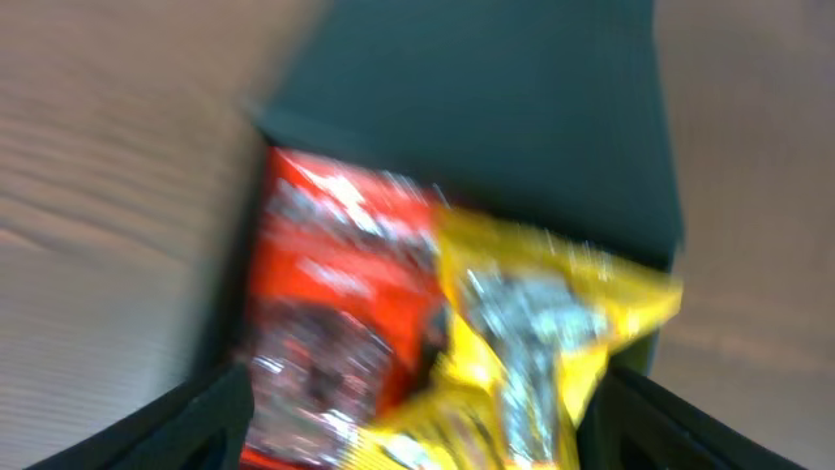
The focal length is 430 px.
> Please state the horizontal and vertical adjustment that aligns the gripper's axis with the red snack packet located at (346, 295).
3.5 centimeters to the left, 4.3 centimeters down
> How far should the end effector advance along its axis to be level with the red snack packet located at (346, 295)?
9.9 centimeters
